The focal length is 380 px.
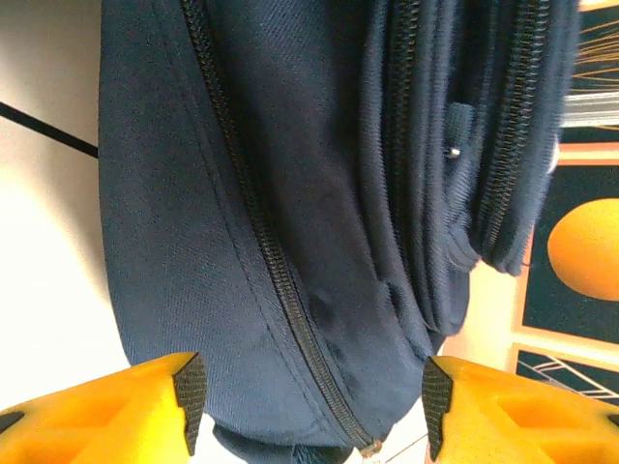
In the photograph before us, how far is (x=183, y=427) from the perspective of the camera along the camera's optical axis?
0.266 feet

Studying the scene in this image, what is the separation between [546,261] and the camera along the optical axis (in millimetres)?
684

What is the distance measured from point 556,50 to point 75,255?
6.34 inches

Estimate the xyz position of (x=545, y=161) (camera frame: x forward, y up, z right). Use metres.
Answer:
(0.107, 0.020, 0.067)

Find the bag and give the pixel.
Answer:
(290, 194)

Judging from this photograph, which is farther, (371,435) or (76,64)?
(371,435)

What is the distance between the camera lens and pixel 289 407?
0.445 ft

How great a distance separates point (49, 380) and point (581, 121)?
0.87 m

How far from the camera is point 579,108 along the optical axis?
0.70m

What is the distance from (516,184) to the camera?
11.0 cm

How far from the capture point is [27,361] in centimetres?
12.7

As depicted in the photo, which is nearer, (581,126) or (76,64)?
(76,64)

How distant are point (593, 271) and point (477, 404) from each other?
2.427 ft

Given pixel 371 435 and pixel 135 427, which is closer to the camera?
pixel 135 427

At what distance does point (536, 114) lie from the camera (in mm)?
101

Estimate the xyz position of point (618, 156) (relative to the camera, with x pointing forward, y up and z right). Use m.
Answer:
(0.672, 0.138, 0.551)

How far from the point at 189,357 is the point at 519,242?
104 millimetres

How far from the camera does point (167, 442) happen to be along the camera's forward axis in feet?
0.24
